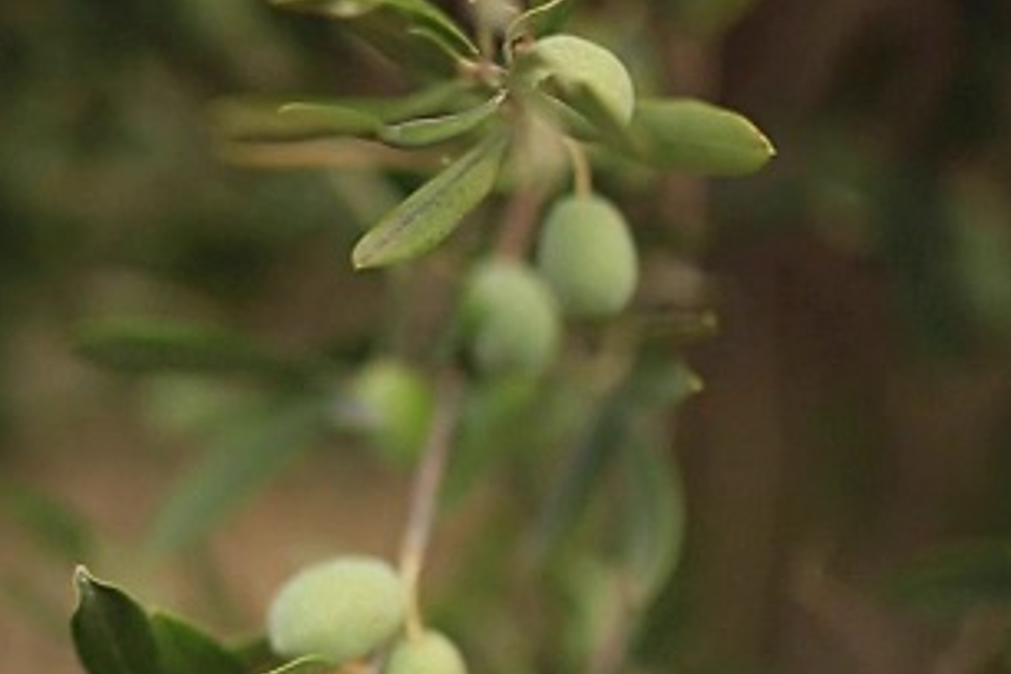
Operator: does the unripe olive located at 338,609 sit further than 20 cm away from the lens
Robot: Yep.
Operator: What distance separates the spot at 147,639 from the camera?
Robot: 49.5 cm.
Operator: Length of the straight line joining the spot at 969,100 and the unripe olive located at 338,609?
Robot: 28.5 cm.
Operator: How far apart are the spot at 890,203 and the spot at 460,417 in real space, point to point?
Robot: 14.2 cm.
